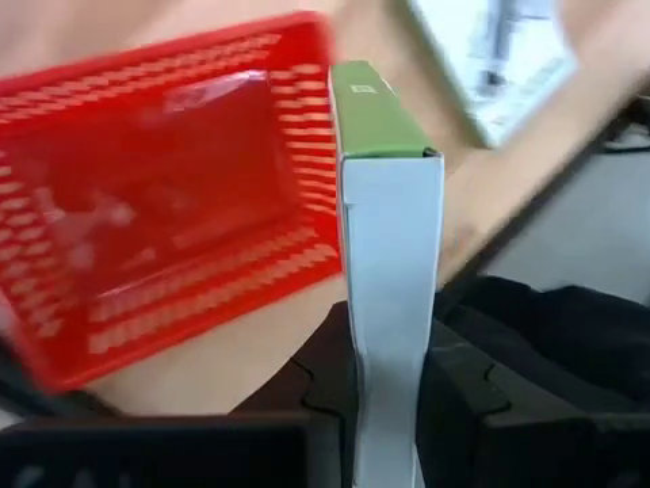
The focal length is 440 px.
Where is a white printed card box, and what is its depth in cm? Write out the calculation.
Location: (386, 231)
Edge pixels: (346, 276), (436, 271)
Span in the image = √((436 − 346)² + (276 − 271)²) = 90 px
Physical span ≈ 1.4 cm
Distance = focal length × physical span / span in the image = 440 × 1.4 / 90 = 6.8 cm
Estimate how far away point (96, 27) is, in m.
0.194
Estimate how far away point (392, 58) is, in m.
0.273
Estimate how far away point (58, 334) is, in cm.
19.8
